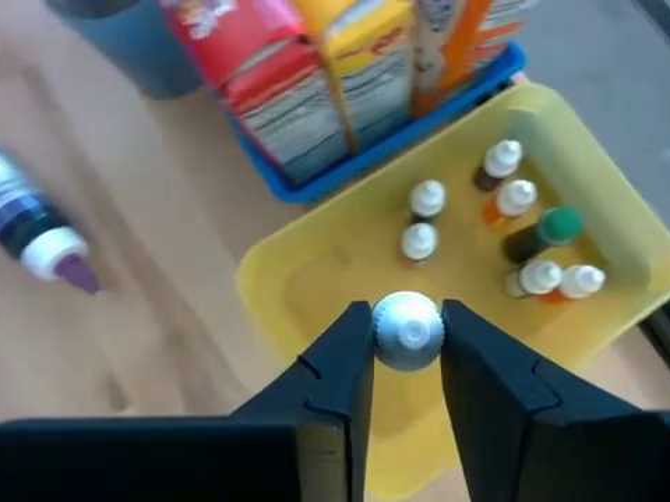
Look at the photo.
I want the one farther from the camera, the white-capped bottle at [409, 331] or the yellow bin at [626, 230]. The yellow bin is further away.
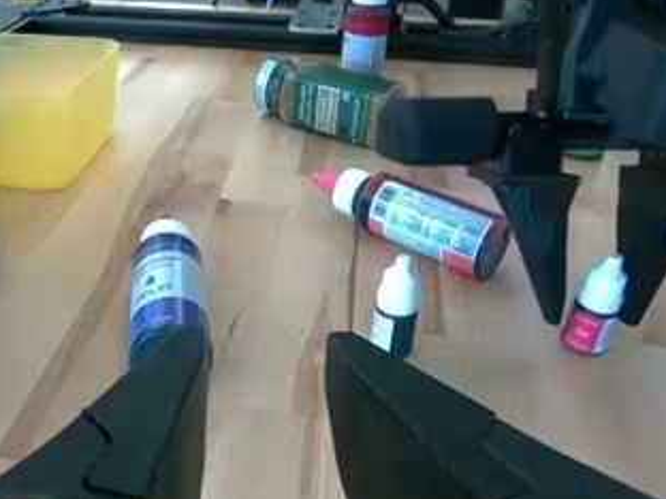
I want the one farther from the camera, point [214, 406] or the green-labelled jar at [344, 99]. The green-labelled jar at [344, 99] is further away.
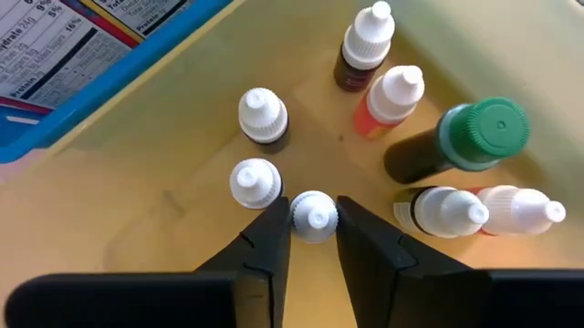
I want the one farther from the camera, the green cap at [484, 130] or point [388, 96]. Point [388, 96] is further away.
